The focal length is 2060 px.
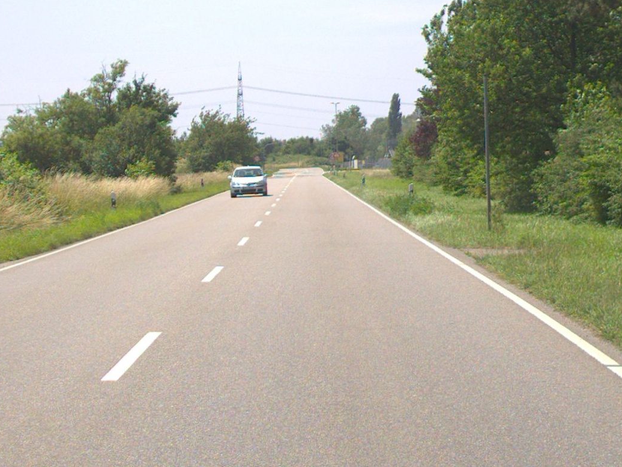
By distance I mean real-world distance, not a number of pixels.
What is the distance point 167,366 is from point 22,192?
113ft

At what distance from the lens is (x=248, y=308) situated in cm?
2099

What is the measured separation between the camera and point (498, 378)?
554 inches

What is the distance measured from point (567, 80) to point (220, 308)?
40.8 m

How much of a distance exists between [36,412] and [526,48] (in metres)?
50.2

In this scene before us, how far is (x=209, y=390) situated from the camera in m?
13.7

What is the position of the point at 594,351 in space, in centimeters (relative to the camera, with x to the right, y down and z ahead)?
(224, 93, 1629)

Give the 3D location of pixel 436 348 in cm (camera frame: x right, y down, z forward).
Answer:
(101, 92, 1666)

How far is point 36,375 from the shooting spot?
14754mm

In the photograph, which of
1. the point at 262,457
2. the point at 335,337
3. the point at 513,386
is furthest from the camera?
the point at 335,337

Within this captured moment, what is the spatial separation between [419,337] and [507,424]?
18.9 ft

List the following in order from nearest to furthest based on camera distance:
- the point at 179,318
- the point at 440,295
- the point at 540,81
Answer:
the point at 179,318
the point at 440,295
the point at 540,81

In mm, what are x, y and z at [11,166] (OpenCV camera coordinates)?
(-7580, -1689, 52220)

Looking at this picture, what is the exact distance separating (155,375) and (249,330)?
3.78 m

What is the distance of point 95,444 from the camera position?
11026mm

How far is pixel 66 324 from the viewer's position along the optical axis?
1950 centimetres

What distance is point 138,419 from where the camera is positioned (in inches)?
476

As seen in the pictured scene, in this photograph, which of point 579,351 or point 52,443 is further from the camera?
point 579,351

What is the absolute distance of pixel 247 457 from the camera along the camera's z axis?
34.6 feet

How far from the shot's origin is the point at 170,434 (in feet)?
37.4

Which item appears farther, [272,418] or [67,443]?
[272,418]

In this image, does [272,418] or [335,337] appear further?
[335,337]

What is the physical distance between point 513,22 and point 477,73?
6.23 feet
